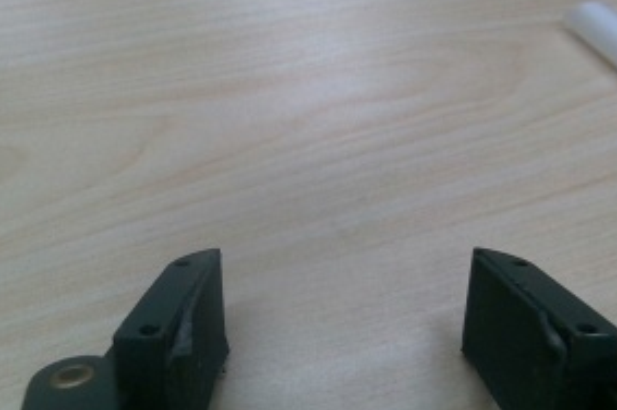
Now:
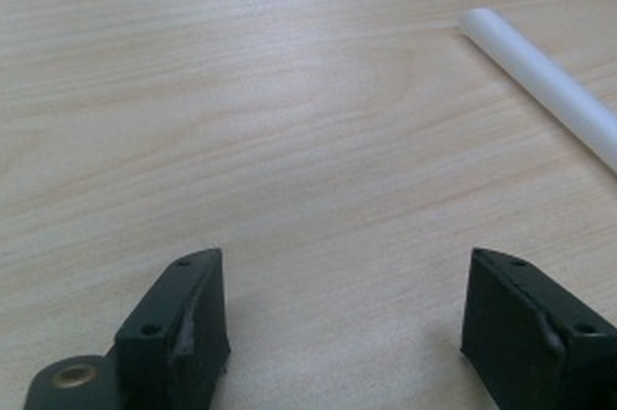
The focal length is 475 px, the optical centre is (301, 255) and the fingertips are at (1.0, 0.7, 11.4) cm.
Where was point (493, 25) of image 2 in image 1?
[602, 18]
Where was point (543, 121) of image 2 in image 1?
out of view
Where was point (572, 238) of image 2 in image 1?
out of view
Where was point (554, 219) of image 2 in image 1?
out of view
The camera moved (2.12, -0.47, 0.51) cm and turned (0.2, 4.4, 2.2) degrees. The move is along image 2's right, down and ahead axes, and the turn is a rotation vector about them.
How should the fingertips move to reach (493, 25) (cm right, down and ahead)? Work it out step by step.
In image 1: (602, 18)
Lens distortion: small
Corrected for the turn = (602, 18) rotated by (-0.2, -4.4, -2.2) degrees = (544, 20)
Disparity in x = 544 − 493 = 51 px
Pixels from centre = 544 − 301 = 243 px
Depth = (focal length × move right − pixels from centre × move ahead) ÷ disparity = (475 × 2.12 − 243 × 0.51) ÷ 51 = (1007 − 123.93) ÷ 51 = 883.07 ÷ 51 = 17.3 cm
Right of the camera = (x − centre x) × depth ÷ focal length = (493 − 301) × 17.3 ÷ 475 = 7.0 cm
Down from the camera = (y − centre y) × depth ÷ focal length = (25 − 255) × 17.3 ÷ 475 = -8.4 cm
From the fingertips = (right, down, depth) − fingertips = (7.0, -8.4, 17.3) − (1.0, 0.7, 11.4) = (6.0, -9.1, 5.9) cm
Between the fingers? no
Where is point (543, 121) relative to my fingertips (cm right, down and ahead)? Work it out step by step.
In image 1: out of view, so can't triangulate
Depth by eye ≈ 15.7 cm
Right of the camera = (x − centre x) × depth ÷ focal length = (543 − 301) × 15.7 ÷ 475 = 8.0 cm
Down from the camera = (y − centre y) × depth ÷ focal length = (121 − 255) × 15.7 ÷ 475 = -4.4 cm
From the fingertips = (right, down, depth) − fingertips = (8.0, -4.4, 15.7) − (1.0, 0.7, 11.4) = (7.0, -5.1, 4.3) cm
Between the fingers? no
